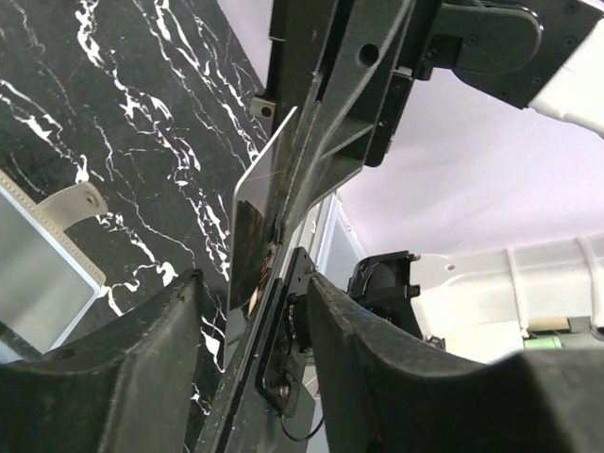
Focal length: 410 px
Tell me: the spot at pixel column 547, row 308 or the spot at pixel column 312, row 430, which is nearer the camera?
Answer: Out of the spot at pixel column 547, row 308 and the spot at pixel column 312, row 430, closest to the camera is the spot at pixel column 547, row 308.
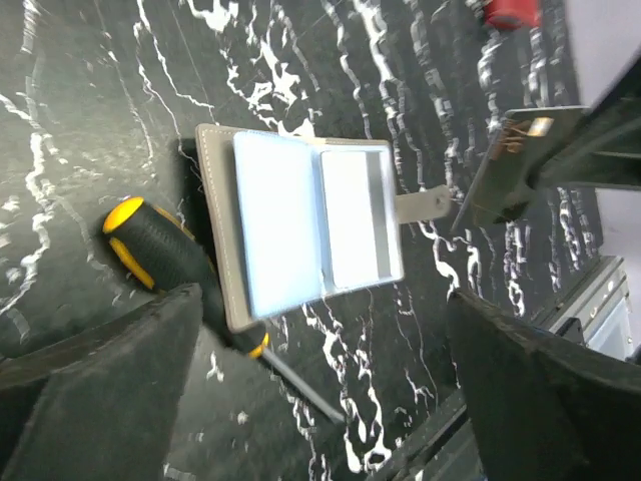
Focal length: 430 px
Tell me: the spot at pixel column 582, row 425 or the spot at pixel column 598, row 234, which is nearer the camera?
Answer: Out of the spot at pixel column 582, row 425 and the spot at pixel column 598, row 234, closest to the camera is the spot at pixel column 582, row 425.
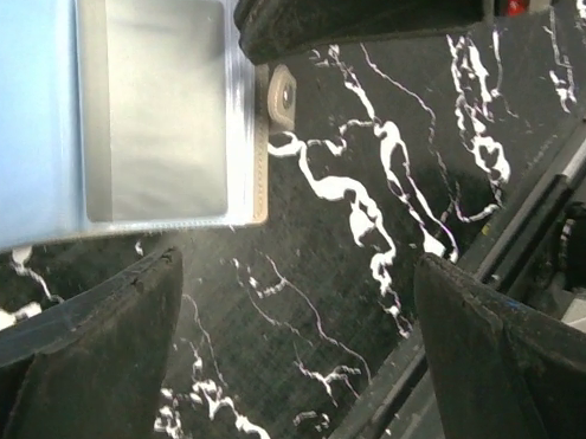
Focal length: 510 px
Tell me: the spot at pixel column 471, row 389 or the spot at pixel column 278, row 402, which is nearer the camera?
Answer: Out of the spot at pixel column 471, row 389 and the spot at pixel column 278, row 402, closest to the camera is the spot at pixel column 471, row 389.
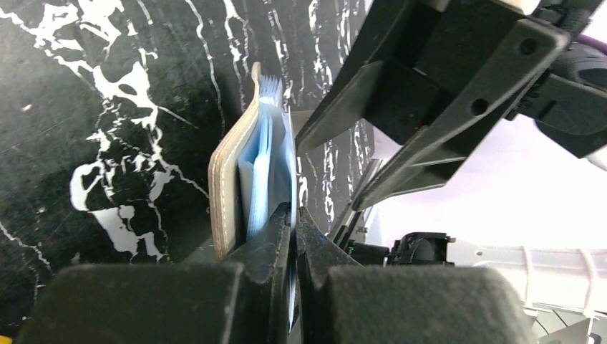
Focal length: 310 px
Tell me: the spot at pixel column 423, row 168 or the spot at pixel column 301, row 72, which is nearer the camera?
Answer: Out of the spot at pixel column 423, row 168 and the spot at pixel column 301, row 72, closest to the camera is the spot at pixel column 423, row 168.
